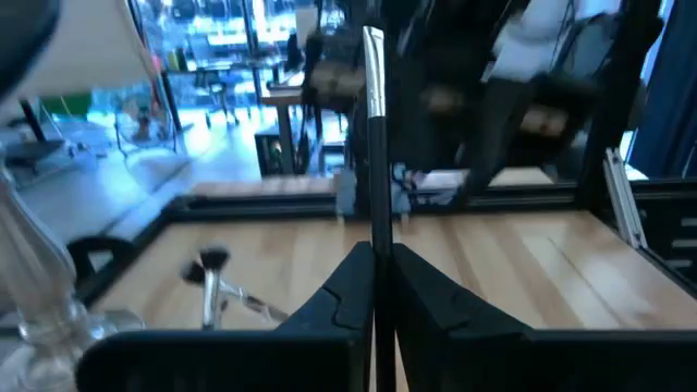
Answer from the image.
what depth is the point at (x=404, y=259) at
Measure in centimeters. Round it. 9
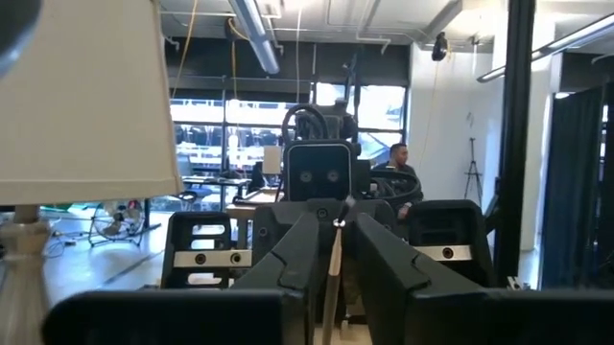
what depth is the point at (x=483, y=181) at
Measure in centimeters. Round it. 425
